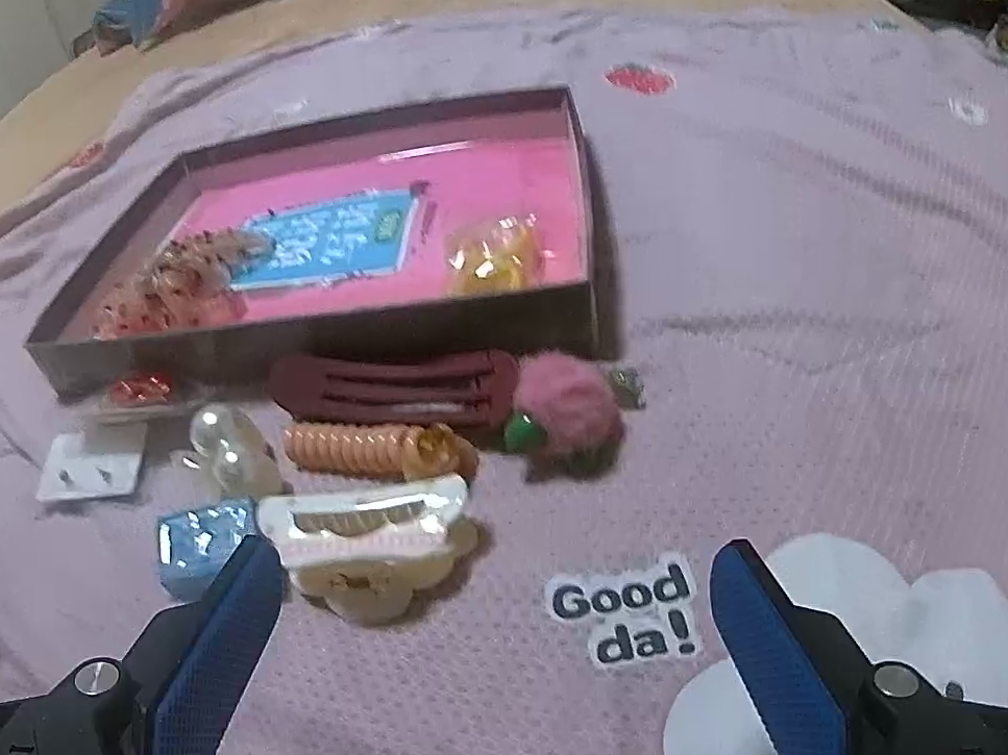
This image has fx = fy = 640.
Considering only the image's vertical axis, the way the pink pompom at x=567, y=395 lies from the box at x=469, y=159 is down.
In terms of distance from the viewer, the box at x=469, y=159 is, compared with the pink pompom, farther.
